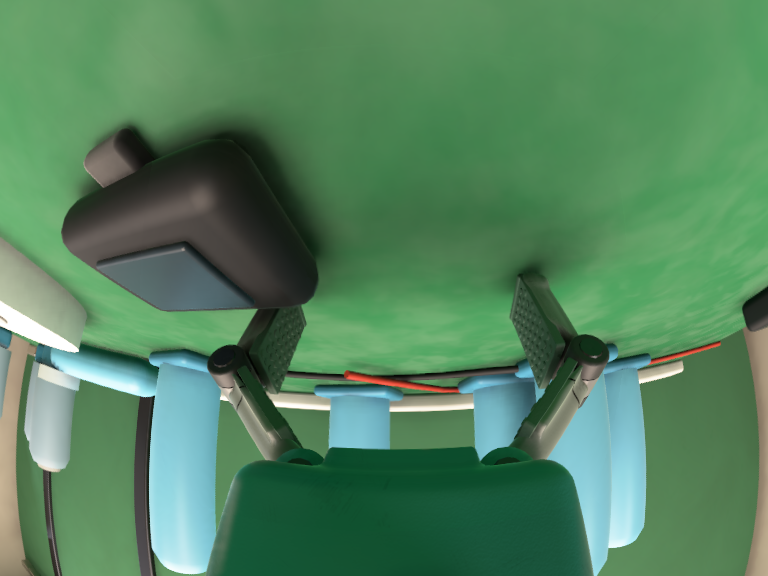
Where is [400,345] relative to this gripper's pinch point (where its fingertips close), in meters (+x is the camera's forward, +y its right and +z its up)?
(0.094, 0.003, -0.038)

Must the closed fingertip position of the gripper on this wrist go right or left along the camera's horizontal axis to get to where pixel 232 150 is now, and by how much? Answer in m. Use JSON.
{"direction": "left", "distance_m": 0.043}

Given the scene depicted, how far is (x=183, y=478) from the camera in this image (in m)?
0.232

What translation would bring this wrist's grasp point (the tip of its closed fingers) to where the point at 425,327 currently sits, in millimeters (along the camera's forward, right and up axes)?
(55, 16, -20)

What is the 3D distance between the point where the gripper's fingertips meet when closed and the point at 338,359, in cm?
16.2

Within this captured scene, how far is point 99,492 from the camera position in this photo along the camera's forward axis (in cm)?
54.9

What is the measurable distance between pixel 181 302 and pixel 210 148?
0.209 ft

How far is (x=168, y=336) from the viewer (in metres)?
0.237

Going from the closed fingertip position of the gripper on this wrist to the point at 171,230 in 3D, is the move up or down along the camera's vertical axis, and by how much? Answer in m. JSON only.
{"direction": "up", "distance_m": 0.019}

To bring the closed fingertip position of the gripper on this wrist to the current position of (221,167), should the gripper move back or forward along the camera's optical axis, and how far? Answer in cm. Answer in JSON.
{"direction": "back", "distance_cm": 8.0}

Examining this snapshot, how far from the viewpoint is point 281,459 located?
65mm

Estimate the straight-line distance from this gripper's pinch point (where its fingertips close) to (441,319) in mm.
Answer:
50

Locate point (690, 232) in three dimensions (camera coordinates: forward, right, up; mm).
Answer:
(87, 135, 24)

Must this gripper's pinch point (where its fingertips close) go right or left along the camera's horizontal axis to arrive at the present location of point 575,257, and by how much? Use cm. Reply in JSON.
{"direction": "right", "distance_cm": 7.1}

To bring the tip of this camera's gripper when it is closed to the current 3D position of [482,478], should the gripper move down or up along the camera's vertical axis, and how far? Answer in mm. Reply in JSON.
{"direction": "down", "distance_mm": 30}

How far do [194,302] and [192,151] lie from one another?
0.192 feet

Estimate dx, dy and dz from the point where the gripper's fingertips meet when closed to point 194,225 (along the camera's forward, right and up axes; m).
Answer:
(-0.075, -0.053, 0.019)

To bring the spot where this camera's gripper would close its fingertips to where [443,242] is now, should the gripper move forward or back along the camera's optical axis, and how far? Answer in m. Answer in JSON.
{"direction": "back", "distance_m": 0.029}

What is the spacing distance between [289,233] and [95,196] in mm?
64

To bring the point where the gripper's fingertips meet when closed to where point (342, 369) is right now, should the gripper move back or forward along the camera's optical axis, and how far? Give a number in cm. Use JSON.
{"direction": "forward", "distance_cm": 18.6}
